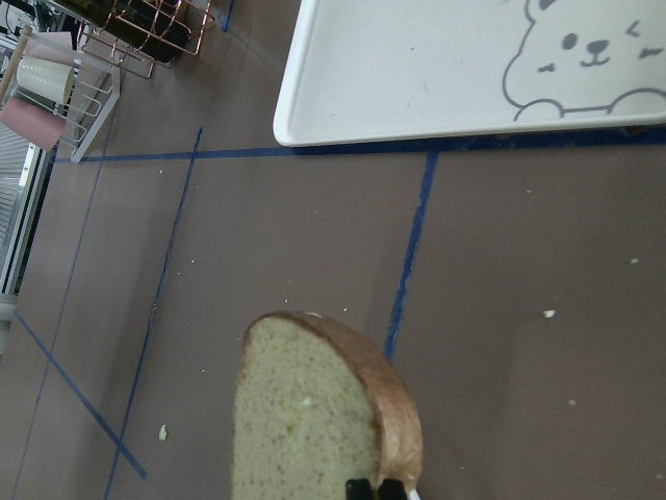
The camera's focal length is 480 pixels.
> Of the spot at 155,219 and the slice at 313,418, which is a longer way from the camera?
The spot at 155,219.
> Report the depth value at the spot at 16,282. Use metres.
1.385 metres.
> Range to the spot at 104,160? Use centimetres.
94.4 centimetres.
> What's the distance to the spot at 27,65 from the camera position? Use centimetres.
91.0 centimetres.
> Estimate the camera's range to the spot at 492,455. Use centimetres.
28.1 centimetres.
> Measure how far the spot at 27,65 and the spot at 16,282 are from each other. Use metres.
0.733 metres.
